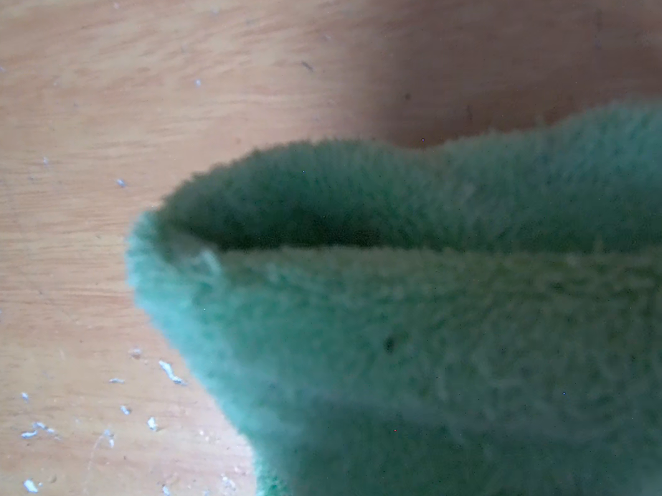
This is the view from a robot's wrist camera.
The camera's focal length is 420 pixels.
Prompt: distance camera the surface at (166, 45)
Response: Roughly 12.7 cm

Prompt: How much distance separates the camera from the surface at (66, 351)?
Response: Roughly 17.1 cm

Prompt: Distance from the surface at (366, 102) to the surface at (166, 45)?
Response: Roughly 5.8 cm

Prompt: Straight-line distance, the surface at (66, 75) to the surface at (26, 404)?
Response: Roughly 12.2 cm

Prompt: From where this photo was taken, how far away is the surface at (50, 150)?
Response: Roughly 15.2 cm

